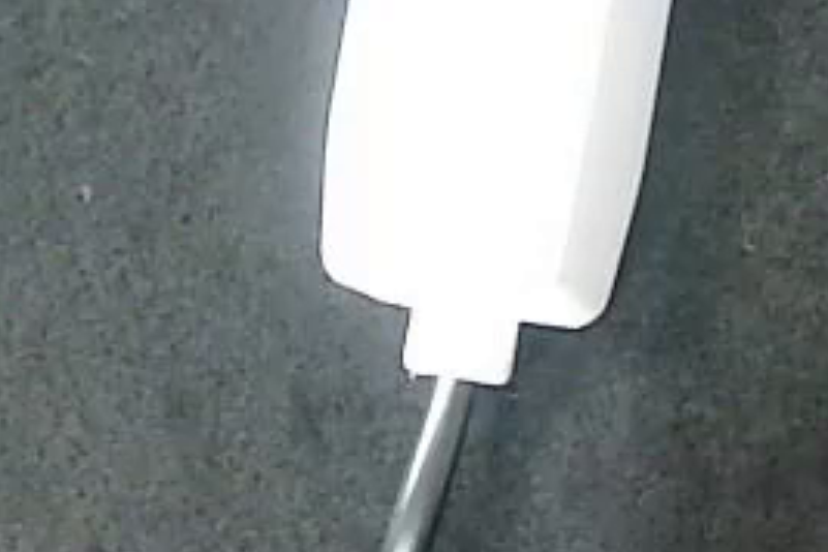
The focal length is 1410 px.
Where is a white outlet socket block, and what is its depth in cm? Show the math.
Location: (503, 60)
Endpoints: (338, 65), (653, 117)
Apparent size = √((653 − 338)² + (117 − 65)²) = 319 px
True size ≈ 3.4 cm
Distance = focal length × true size / apparent size = 1410 × 3.4 / 319 = 15.0 cm
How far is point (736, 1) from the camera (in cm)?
15.2
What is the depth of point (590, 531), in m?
0.153
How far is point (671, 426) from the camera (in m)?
0.150
